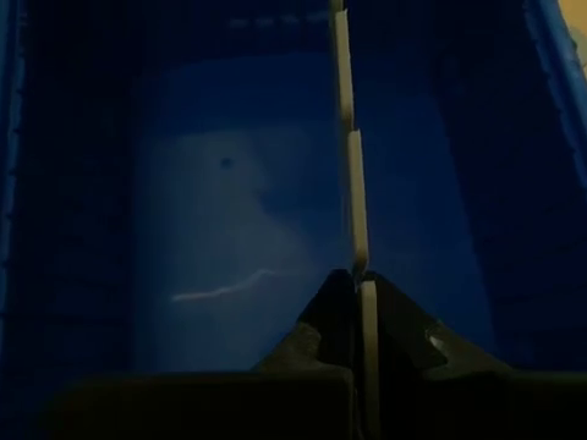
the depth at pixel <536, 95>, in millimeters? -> 308 millimeters
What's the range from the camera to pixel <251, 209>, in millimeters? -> 429 millimeters
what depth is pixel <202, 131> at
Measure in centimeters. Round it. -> 46 centimeters
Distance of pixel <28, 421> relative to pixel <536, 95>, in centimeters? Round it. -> 44 centimeters
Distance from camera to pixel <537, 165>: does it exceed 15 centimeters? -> Yes
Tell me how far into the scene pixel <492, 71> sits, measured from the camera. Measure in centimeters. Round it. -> 36 centimeters
